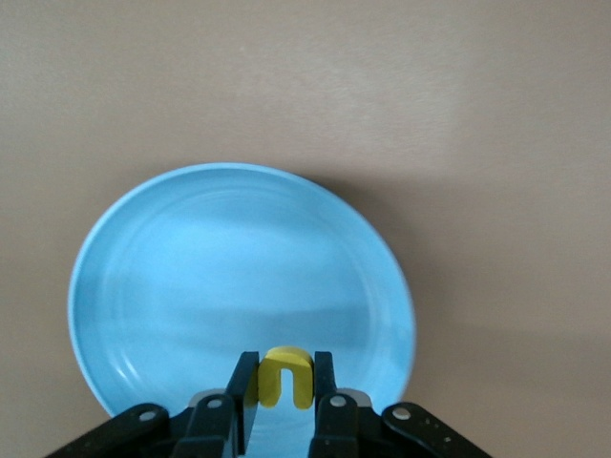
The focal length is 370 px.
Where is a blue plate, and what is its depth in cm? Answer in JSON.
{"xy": [217, 261], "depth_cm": 22.0}
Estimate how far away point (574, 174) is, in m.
0.202
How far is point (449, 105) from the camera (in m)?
0.198
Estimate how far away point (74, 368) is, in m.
0.249
